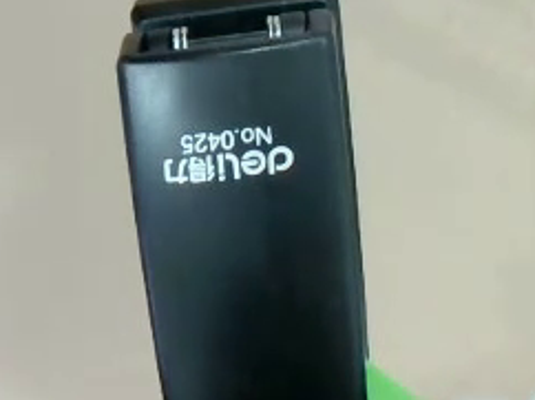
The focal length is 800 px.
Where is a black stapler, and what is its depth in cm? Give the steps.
Pixel: (244, 299)
Opposite edges: (151, 321), (364, 300)
Size in pixels = sqrt((364 - 151)^2 + (321 - 300)^2) = 214 px
Physical size ≈ 2.9 cm
Depth = focal length * physical size / size in pixels = 800 * 2.9 / 214 = 10.8 cm
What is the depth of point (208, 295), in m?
0.104
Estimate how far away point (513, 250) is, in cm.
42.1
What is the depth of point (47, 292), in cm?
40.7
